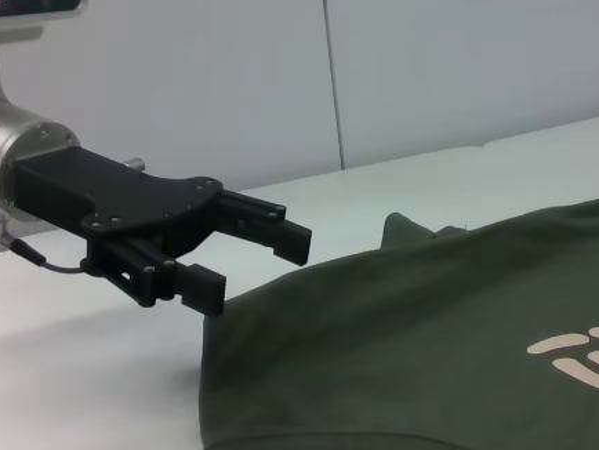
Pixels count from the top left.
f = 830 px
(1) Pick the nearer of point (358, 278) and point (594, 91).
(A) point (358, 278)
(B) point (594, 91)
Solution: (A)
(2) Pick the nearer of point (0, 111) and point (352, 76).
(A) point (0, 111)
(B) point (352, 76)
Solution: (A)
(3) Pick the nearer of point (523, 119) and point (530, 381).
(A) point (523, 119)
(B) point (530, 381)
Solution: (B)
(4) Find the distance between point (11, 115) and the camera.
(A) 460 mm
(B) 195 mm
(C) 300 mm
Solution: (A)
(5) Find the distance between point (358, 278) and point (523, 119).
(A) 545 mm
(B) 296 mm
Solution: (A)
(6) How far are point (594, 91) and point (352, 76) from each other?
(A) 2608 mm
(B) 330 mm
(C) 1309 mm
(D) 657 mm
Solution: (B)
(7) Taking depth into account, what's the distance between point (11, 115) and point (530, 381)?
(A) 436 mm
(B) 211 mm
(C) 147 mm
(D) 303 mm
Solution: (D)
